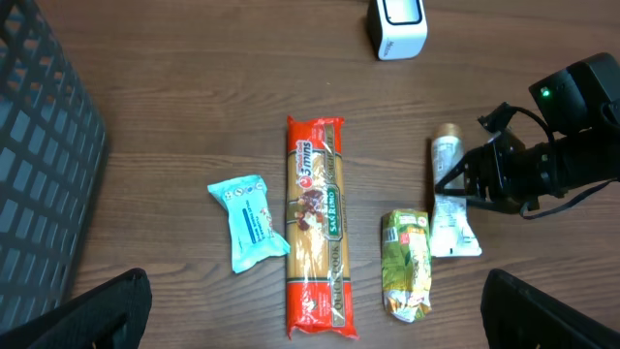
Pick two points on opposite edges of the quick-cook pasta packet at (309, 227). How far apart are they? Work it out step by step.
Physical size ≈ 8.0 cm
Edges: (287, 227), (346, 227)
Apparent size = 346 − 287 = 59 px
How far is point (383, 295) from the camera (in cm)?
42.7
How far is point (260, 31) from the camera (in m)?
0.59
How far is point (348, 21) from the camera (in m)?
0.63
